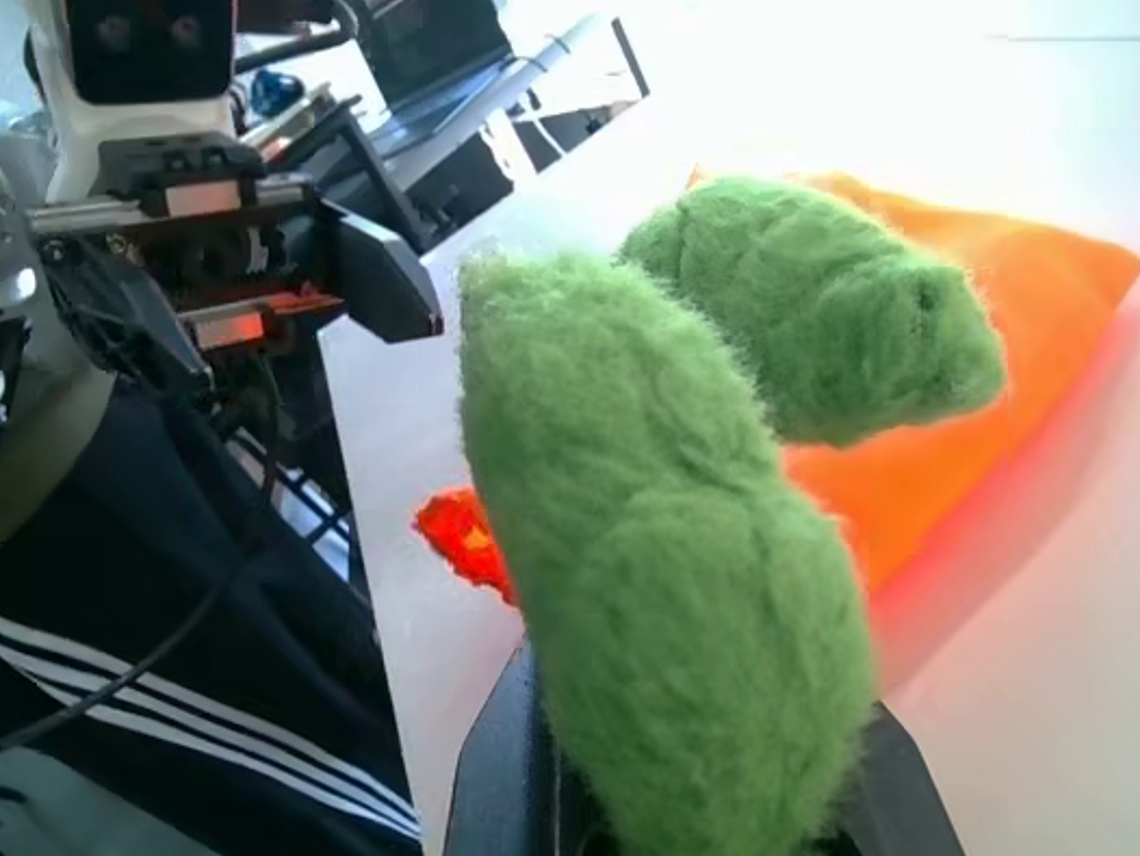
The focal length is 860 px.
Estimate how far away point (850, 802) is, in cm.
6.2
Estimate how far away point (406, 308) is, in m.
0.211
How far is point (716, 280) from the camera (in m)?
0.085
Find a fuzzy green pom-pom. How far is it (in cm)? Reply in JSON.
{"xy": [863, 336], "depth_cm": 7.8}
